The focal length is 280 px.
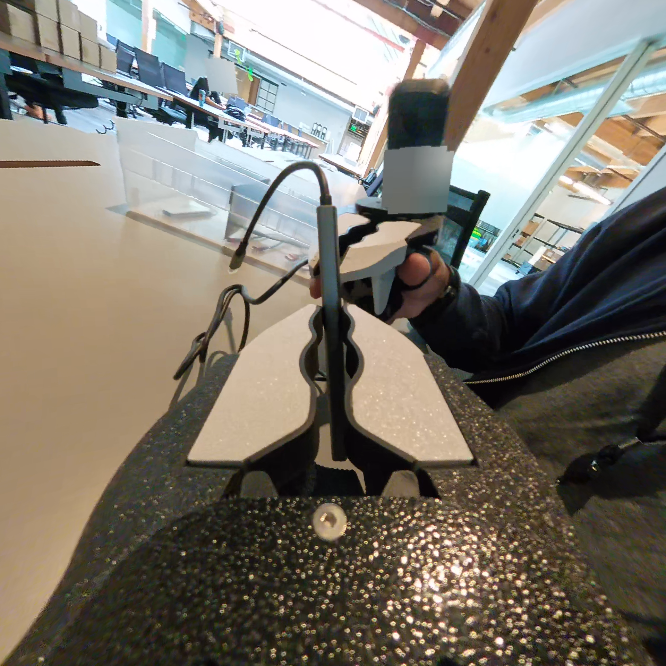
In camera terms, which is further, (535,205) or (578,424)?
(535,205)

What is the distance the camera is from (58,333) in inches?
7.53

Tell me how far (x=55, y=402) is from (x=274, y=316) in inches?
7.35

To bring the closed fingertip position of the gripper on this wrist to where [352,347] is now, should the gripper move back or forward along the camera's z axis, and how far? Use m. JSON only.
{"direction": "back", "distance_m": 0.045}

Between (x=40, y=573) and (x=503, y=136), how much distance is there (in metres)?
4.942

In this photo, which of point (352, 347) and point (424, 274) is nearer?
point (352, 347)

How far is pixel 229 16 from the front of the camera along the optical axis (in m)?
4.985

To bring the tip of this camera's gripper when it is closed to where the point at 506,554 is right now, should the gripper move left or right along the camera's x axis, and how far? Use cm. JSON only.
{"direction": "right", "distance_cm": 2.9}

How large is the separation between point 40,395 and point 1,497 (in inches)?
2.21

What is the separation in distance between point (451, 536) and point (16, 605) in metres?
0.156

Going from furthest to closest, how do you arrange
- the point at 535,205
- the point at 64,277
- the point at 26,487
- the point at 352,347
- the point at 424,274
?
1. the point at 535,205
2. the point at 64,277
3. the point at 424,274
4. the point at 26,487
5. the point at 352,347

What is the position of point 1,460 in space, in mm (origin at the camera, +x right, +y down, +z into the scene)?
(-153, 59, 129)

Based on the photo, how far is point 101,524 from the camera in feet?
0.170

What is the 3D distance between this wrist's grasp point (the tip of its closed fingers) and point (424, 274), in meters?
0.085

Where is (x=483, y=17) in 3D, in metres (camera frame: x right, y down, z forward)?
(0.680, -1.427, 1.264)

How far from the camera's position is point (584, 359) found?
0.932 ft

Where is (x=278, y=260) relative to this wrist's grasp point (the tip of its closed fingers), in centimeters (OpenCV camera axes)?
(-7.9, -9.5, 26.7)

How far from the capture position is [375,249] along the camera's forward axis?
0.561 feet

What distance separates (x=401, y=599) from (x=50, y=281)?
0.313 meters

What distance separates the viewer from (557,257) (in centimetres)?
434.1

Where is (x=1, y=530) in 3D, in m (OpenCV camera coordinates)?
(-0.133, 0.079, 0.112)

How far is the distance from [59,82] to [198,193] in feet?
7.822

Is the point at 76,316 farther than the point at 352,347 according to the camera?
Yes

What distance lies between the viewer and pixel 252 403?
76 millimetres

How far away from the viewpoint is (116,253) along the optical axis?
0.958 ft

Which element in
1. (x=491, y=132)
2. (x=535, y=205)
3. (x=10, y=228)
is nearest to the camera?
(x=10, y=228)

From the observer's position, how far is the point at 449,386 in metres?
0.082
